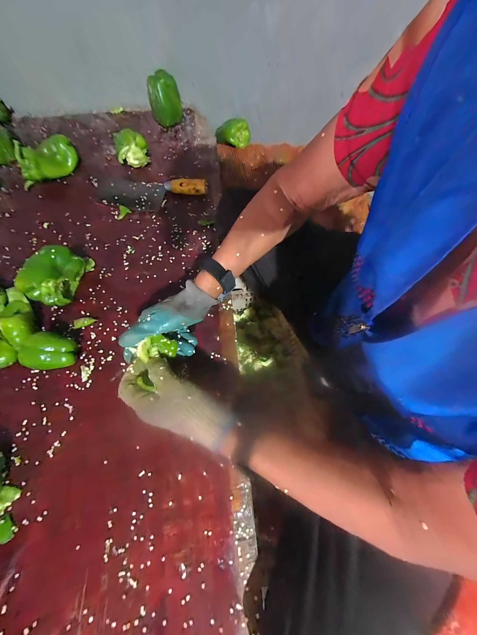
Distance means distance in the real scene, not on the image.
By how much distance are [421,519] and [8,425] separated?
0.572m

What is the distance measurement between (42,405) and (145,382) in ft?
0.811

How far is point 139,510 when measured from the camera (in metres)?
0.322

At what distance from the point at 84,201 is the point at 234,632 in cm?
81.0

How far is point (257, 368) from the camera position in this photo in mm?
619

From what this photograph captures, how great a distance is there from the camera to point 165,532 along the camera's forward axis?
12.33 inches

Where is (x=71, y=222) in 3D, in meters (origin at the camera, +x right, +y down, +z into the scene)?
(-0.377, -0.215, 0.478)

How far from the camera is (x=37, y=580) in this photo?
0.974 feet

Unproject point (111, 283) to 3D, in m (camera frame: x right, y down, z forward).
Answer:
(-0.267, -0.072, 0.445)

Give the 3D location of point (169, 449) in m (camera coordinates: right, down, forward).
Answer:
(-0.114, 0.217, 0.349)

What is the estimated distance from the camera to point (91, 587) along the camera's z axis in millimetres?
297

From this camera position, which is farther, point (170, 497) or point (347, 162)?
point (170, 497)

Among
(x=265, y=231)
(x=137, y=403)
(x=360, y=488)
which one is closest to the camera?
(x=360, y=488)

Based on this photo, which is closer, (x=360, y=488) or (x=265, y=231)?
(x=360, y=488)

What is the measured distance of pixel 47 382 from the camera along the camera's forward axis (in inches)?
14.94

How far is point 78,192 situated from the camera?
1.646ft

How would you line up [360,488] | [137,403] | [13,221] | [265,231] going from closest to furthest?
1. [360,488]
2. [137,403]
3. [265,231]
4. [13,221]

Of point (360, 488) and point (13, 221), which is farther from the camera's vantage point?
point (13, 221)

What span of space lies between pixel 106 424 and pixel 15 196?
56.7 centimetres

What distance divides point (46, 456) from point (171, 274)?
375mm

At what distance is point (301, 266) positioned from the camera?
491 mm

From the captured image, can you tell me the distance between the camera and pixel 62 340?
14.52 inches

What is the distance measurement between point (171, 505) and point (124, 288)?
0.390 m
